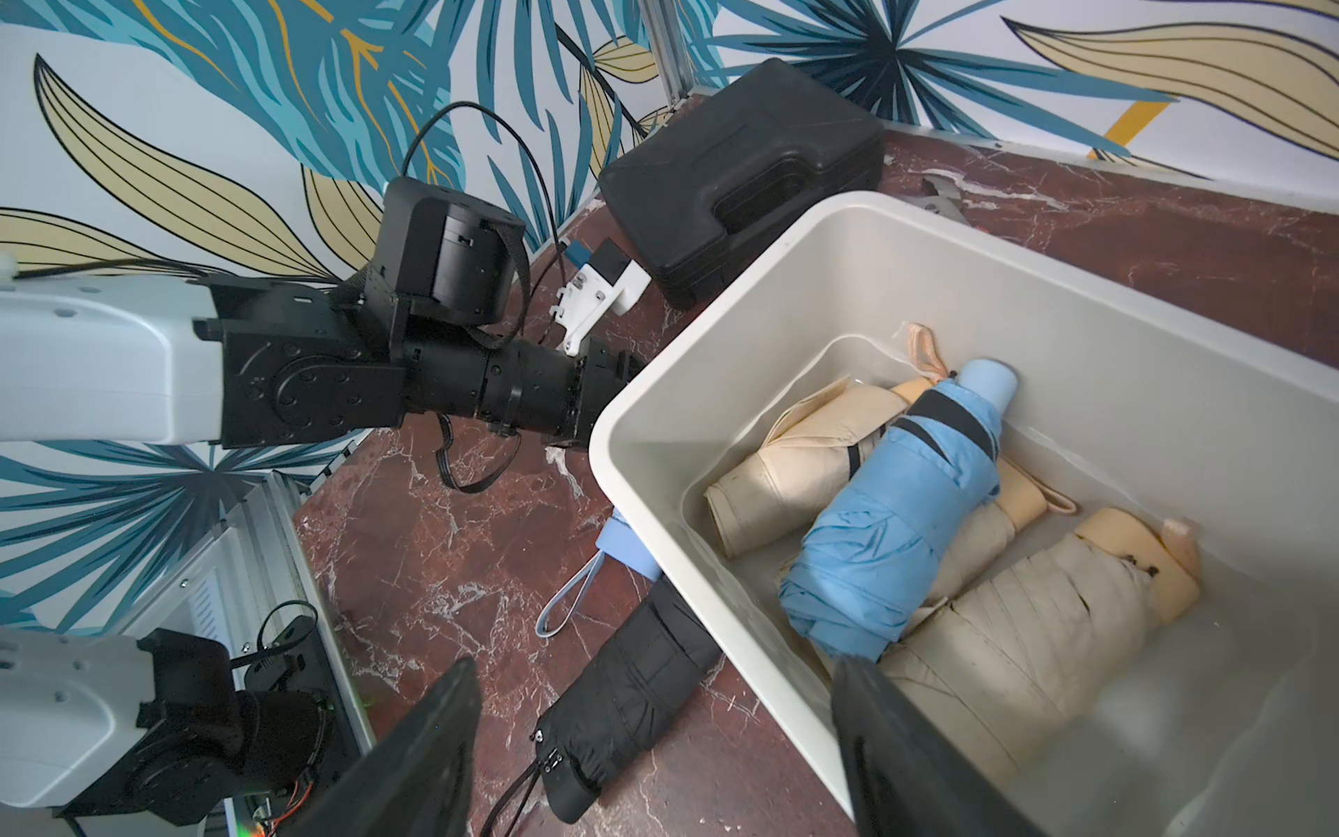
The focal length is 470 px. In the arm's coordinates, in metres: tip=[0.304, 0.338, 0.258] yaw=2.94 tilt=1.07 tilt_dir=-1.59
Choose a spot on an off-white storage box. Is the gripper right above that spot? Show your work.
Off-white storage box: pixel (1164, 416)
Spot straight below the gripper: (780, 721)
Gap right in the image ≈ 0.191 m
Gap up in the image ≈ 0.103 m
Image right, in the arm's axes = (cos(yaw), sin(yaw)) = (cos(2.94), sin(2.94)) = (-0.980, 0.200)
Image up, in the arm's axes = (-sin(yaw), cos(yaw)) = (-0.200, -0.980)
Move = gap right · image right + gap up · image up = 0.191 · (-0.980, 0.200) + 0.103 · (-0.200, -0.980) = (-0.208, -0.063) m
New position = tip + move = (0.304, 0.338) + (-0.208, -0.063) = (0.096, 0.275) m
Distance to move = √((-0.208)² + (-0.063)²) = 0.217 m
Lined up (within 0.02 m)? 0.217 ≥ 0.02, so no
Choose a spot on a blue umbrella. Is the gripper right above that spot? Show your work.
Blue umbrella: pixel (858, 582)
Spot straight below the gripper: (780, 721)
Gap right in the image ≈ 0.053 m
Gap up in the image ≈ 0.051 m
Image right, in the arm's axes = (cos(yaw), sin(yaw)) = (cos(2.94), sin(2.94)) = (-0.980, 0.200)
Image up, in the arm's axes = (-sin(yaw), cos(yaw)) = (-0.200, -0.980)
Move = gap right · image right + gap up · image up = 0.053 · (-0.980, 0.200) + 0.051 · (-0.200, -0.980) = (-0.062, -0.039) m
New position = tip + move = (0.304, 0.338) + (-0.062, -0.039) = (0.242, 0.299) m
Distance to move = √((-0.062)² + (-0.039)²) = 0.073 m
Lined up (within 0.02 m)? 0.073 ≥ 0.02, so no
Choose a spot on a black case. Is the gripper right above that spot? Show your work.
Black case: pixel (708, 190)
Spot straight below the gripper: (780, 721)
Gap right in the image ≈ -0.006 m
Gap up in the image ≈ 0.393 m
Image right, in the arm's axes = (cos(yaw), sin(yaw)) = (cos(2.94), sin(2.94)) = (-0.980, 0.200)
Image up, in the arm's axes = (-sin(yaw), cos(yaw)) = (-0.200, -0.980)
Move = gap right · image right + gap up · image up = -0.006 · (-0.980, 0.200) + 0.393 · (-0.200, -0.980) = (-0.073, -0.386) m
New position = tip + move = (0.304, 0.338) + (-0.073, -0.386) = (0.231, -0.048) m
Distance to move = √((-0.073)² + (-0.386)²) = 0.393 m
Lined up (within 0.02 m)? 0.393 ≥ 0.02, so no
